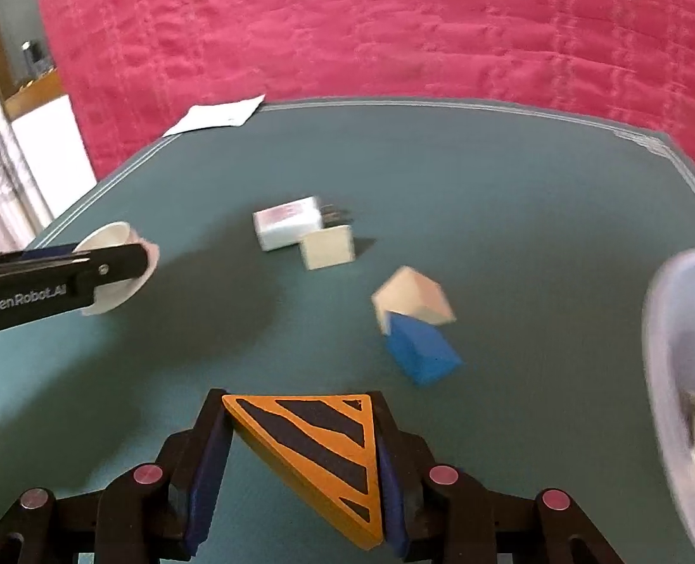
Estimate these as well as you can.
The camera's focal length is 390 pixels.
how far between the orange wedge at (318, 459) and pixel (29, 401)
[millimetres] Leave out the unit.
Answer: 223
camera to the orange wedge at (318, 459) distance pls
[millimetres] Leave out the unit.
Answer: 87
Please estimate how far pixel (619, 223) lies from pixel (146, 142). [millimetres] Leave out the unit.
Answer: 836
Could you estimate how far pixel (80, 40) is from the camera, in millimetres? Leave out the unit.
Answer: 592
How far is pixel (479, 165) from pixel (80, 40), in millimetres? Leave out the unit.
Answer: 857
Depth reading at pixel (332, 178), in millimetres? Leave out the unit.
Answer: 342
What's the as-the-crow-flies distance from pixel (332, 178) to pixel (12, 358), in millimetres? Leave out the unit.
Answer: 312
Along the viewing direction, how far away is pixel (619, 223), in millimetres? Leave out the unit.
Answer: 257
